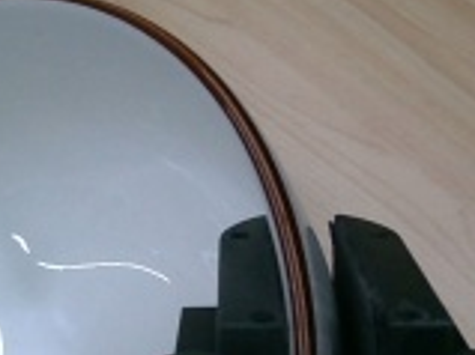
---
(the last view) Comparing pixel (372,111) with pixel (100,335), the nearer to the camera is pixel (100,335).
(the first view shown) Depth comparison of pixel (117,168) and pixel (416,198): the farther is pixel (416,198).
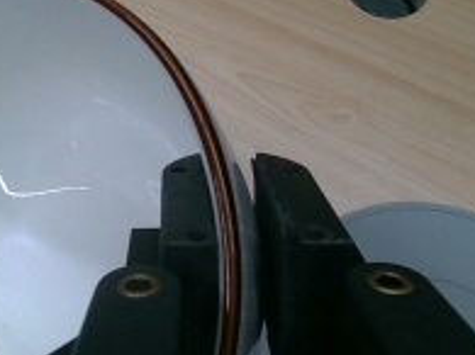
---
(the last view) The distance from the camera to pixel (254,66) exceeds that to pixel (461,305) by 48 millimetres.
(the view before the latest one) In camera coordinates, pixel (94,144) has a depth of 149 millimetres.
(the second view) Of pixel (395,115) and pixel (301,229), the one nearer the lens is pixel (301,229).
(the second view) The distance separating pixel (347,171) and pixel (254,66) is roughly 78 millimetres.
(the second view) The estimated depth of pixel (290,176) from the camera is 97 millimetres.
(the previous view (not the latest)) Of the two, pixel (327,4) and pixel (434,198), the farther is pixel (327,4).
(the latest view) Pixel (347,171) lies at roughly 278 millimetres from the camera.
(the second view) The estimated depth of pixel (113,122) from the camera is 146 millimetres.
